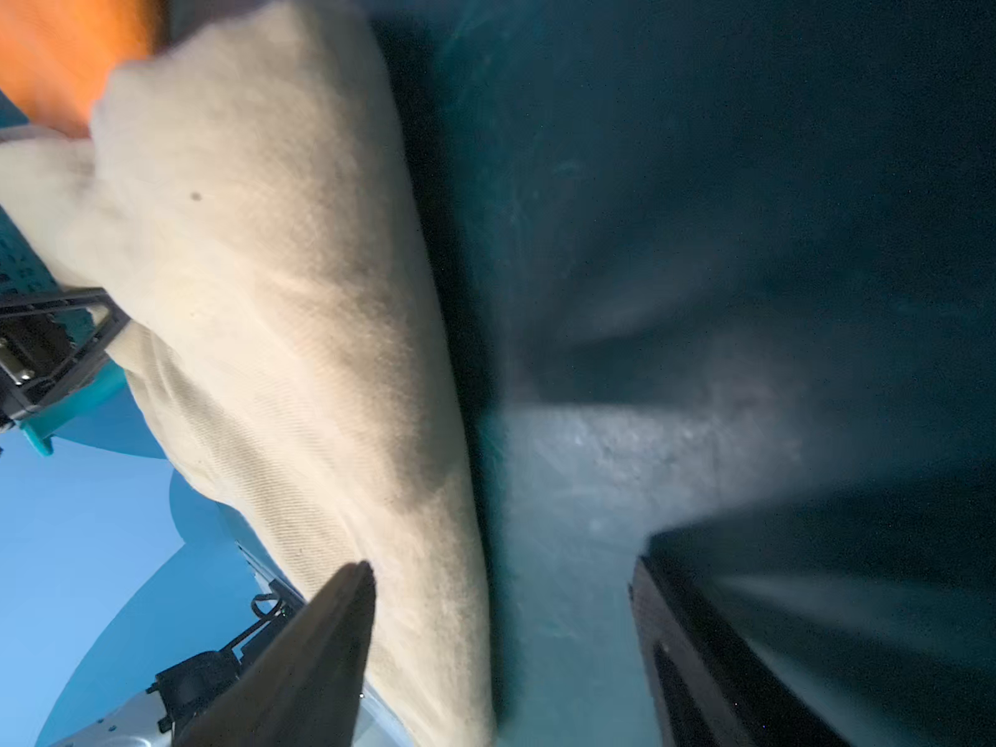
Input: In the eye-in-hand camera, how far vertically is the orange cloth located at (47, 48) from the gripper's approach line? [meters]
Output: 0.115 m up
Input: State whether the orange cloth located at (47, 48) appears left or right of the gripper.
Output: left
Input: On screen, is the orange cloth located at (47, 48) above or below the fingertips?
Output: above
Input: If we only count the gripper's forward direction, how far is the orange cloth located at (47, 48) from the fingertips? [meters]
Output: about 0.111 m
